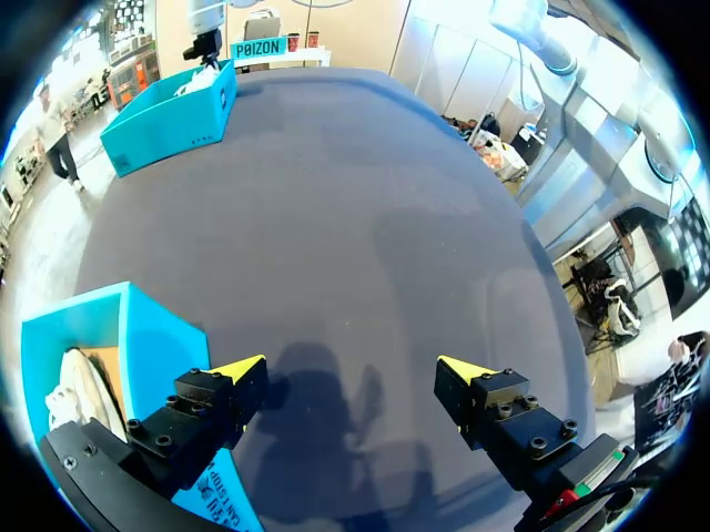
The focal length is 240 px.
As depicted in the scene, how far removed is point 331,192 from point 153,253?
302 millimetres

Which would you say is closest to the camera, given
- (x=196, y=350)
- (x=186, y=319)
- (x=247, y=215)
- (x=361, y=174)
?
(x=196, y=350)

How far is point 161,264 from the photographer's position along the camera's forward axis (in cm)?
25.6

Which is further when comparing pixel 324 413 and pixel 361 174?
pixel 361 174

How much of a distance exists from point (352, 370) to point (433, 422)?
119 mm

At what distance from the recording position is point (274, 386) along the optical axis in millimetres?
219

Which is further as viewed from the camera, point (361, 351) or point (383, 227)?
point (383, 227)

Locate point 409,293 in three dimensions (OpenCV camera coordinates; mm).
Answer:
(73, 29, 297)

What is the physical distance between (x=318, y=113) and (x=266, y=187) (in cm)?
30.7

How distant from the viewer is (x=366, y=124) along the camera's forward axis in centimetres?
49.1

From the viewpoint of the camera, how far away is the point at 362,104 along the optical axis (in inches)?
21.82

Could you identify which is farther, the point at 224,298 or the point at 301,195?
the point at 301,195

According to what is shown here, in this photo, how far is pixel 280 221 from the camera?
31.8 centimetres

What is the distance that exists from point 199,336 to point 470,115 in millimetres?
3144

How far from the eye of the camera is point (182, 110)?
0.285 metres

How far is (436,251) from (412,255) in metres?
0.044

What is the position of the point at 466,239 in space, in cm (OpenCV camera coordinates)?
(19.0, -5.2, 36.0)

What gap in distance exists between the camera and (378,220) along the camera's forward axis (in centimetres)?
34.6

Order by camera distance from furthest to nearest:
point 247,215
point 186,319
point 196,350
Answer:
point 247,215
point 186,319
point 196,350

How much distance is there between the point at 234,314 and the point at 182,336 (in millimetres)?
79

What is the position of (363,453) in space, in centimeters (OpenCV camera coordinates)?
(1.1, 19.8, 19.7)

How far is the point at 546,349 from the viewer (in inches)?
11.29

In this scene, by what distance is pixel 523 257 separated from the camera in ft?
1.213
